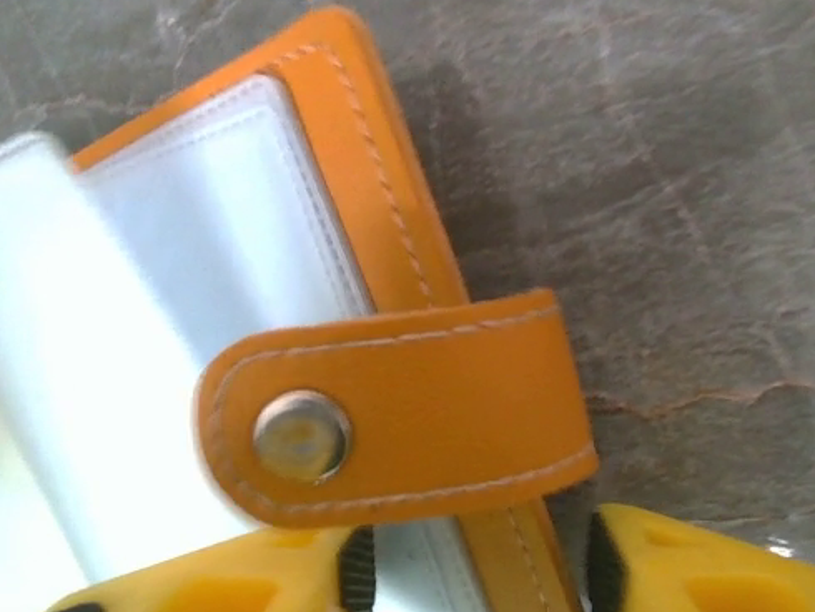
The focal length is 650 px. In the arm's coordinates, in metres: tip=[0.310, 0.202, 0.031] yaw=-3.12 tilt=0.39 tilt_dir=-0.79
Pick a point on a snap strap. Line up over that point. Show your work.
Snap strap: pixel (406, 428)
Going straight down, the gripper lands at: (481, 533)
Offset right in the picture ≈ -0.002 m
Offset up in the picture ≈ 0.024 m
Picture right, in the arm's axes = (cos(yaw), sin(yaw)) = (cos(-3.12), sin(-3.12)) = (-1.000, -0.022)
Picture up, in the arm's axes = (-sin(yaw), cos(yaw)) = (0.022, -1.000)
Move = offset right * picture right + offset up * picture up = -0.002 * (-1.000, -0.022) + 0.024 * (0.022, -1.000) = (0.003, -0.024) m
Goal = tip + move = (0.310, 0.202) + (0.003, -0.024) = (0.313, 0.178) m
Distance to move = sqrt(0.003^2 + (-0.024)^2) = 0.024 m
Already lined up (within 0.02 m)? 0.024 >= 0.02, so no
